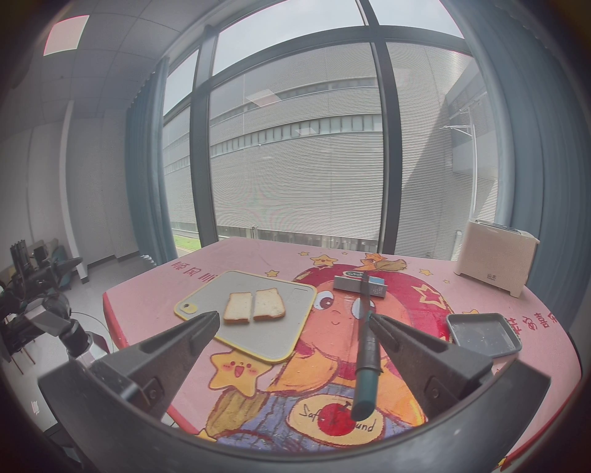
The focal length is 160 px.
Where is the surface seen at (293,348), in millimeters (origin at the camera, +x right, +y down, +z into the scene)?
(-2, 160, 204)

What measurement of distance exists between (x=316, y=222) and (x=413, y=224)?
56.5 cm

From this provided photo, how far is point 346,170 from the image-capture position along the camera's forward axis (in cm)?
84.6

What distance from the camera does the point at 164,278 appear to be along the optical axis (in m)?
0.379

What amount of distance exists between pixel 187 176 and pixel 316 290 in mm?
1690

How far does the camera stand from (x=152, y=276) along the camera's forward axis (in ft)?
1.260

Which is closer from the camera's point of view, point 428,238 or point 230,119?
point 428,238

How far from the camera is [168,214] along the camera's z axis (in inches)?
56.78

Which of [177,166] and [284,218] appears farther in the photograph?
[177,166]

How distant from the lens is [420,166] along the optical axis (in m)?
0.636

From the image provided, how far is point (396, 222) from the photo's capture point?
68.9cm

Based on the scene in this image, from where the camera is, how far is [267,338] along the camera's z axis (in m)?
0.220

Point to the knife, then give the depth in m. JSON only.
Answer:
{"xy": [367, 347], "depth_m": 0.138}

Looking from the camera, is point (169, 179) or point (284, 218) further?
point (169, 179)

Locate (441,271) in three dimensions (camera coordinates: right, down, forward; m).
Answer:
(0.431, 0.102, 0.370)

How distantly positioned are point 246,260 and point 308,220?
1.994 feet

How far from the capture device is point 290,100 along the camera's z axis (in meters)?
0.828

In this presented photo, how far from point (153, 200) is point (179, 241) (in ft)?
2.097
